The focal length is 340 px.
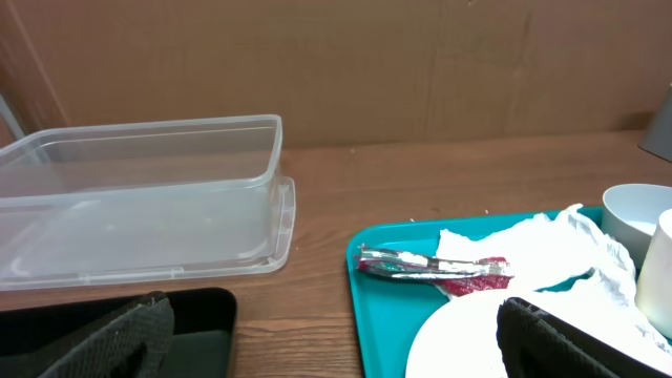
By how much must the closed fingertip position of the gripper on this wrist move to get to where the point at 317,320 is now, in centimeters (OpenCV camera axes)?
(-1.6, 7.9, 19.8)

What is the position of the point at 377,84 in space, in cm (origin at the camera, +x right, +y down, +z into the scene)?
(6.5, -17.4, 56.1)

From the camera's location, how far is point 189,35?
504 millimetres

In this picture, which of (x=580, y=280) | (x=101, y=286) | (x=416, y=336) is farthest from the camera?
(x=101, y=286)

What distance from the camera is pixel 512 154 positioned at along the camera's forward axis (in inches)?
22.12

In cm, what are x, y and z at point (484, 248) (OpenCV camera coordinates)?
(14.7, 5.8, 34.0)

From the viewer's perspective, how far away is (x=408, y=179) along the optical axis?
505mm

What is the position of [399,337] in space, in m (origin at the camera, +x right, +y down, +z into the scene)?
(0.049, 0.118, 0.272)

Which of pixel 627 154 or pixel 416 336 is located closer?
pixel 416 336

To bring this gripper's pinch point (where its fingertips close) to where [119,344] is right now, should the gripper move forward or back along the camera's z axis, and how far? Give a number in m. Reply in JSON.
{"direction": "back", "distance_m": 0.023}

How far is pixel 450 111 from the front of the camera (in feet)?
1.95

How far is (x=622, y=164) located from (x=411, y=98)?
1.111 ft

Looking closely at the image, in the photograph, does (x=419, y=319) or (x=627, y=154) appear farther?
(x=627, y=154)

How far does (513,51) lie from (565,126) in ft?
0.62

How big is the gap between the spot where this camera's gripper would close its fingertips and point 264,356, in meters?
0.20

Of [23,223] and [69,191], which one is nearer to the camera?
[23,223]

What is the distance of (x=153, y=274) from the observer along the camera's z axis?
34.2 cm

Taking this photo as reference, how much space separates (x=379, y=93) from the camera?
22.41 inches

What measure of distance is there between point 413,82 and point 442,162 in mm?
141

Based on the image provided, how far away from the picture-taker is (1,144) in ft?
1.71

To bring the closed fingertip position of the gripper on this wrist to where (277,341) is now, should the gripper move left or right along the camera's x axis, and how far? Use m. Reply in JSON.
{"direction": "left", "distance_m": 0.048}

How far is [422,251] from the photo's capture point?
0.36 metres

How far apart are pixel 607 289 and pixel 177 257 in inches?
15.33

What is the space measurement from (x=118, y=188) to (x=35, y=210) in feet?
0.69

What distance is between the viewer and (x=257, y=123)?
0.44m

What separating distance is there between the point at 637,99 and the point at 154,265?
0.81 meters

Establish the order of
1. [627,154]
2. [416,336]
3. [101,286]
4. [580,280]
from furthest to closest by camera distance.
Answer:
[627,154] > [101,286] > [580,280] > [416,336]
